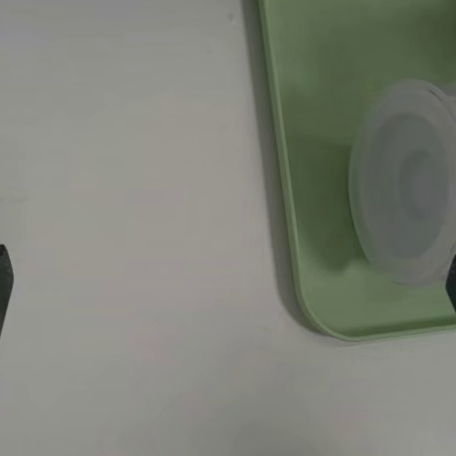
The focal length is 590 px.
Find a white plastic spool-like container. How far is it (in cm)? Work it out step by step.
Location: (440, 159)
Edges: (441, 87), (441, 278)
Size in the image = 278 - 87 = 191 px
Real size ~ 8.9 cm
Depth = focal length * real size / size in the image = 590 * 8.9 / 191 = 27.5 cm
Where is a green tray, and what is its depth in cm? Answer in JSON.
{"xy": [371, 18], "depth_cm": 37.5}
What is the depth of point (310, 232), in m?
0.347
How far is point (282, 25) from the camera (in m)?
0.358
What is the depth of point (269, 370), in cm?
33.3
